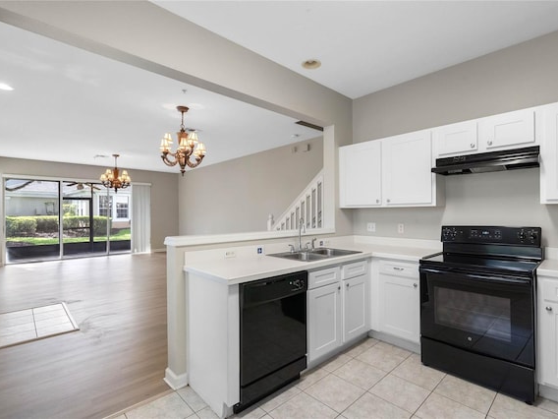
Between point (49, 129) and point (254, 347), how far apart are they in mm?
5396

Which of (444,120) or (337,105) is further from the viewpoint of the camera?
(337,105)

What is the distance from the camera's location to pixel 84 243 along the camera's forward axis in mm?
9120

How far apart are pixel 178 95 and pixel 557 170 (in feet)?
12.8

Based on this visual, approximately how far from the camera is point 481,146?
2.50 metres

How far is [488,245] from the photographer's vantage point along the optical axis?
2594 millimetres

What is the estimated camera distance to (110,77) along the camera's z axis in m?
3.32

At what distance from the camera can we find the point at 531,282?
1.96m

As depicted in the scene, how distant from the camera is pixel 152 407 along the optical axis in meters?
2.09

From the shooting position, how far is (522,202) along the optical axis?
2.54 m

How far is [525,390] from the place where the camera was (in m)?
1.98

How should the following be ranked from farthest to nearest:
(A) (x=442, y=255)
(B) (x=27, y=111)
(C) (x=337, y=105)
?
(B) (x=27, y=111) > (C) (x=337, y=105) > (A) (x=442, y=255)

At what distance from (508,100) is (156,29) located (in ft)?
9.79

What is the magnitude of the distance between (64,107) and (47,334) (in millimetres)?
2898

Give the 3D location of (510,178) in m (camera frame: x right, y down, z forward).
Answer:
(2.07, -0.28, 2.61)

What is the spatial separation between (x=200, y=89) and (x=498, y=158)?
3.14 m

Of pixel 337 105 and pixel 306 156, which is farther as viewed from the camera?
pixel 306 156

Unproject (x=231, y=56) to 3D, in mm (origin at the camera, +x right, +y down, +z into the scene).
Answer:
(-403, -1306, 2586)

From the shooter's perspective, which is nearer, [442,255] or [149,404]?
[149,404]

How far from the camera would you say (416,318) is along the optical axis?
2.66 metres

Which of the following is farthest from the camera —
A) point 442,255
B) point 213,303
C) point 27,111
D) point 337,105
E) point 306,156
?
point 306,156

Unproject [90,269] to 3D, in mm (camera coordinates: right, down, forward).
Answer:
(-4346, 1379, 7129)

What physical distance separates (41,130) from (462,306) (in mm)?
6583
